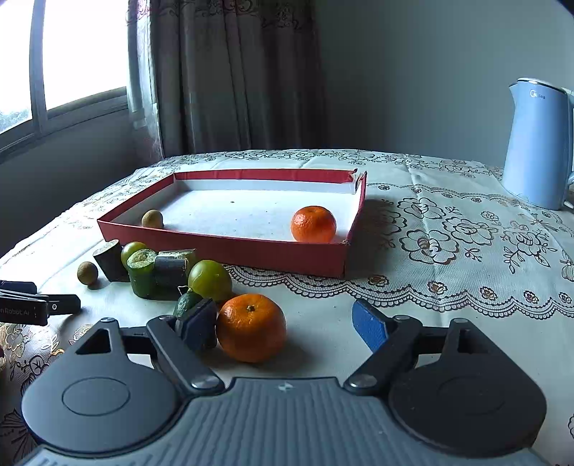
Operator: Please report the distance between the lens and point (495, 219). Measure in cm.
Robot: 28.7 centimeters
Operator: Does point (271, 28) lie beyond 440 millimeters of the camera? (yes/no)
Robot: Yes
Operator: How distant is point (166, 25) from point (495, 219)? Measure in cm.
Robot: 99.9 centimeters
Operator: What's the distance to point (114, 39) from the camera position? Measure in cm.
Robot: 65.7 centimeters
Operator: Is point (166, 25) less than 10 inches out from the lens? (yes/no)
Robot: No
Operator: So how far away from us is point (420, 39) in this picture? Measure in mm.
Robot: 772 millimeters
